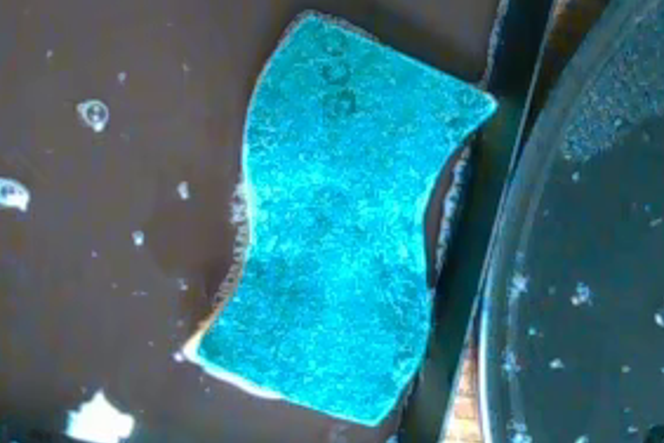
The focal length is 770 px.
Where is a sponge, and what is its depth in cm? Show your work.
Location: (361, 118)
Opposite edges: (287, 398), (389, 47)
Apparent size = sqrt((389 - 287)^2 + (398 - 47)^2) = 366 px
True size: about 11.5 cm
Depth = focal length * true size / apparent size = 770 * 11.5 / 366 = 24.2 cm
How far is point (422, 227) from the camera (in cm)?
25.9
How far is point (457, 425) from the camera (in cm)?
28.0
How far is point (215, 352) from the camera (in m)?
0.241
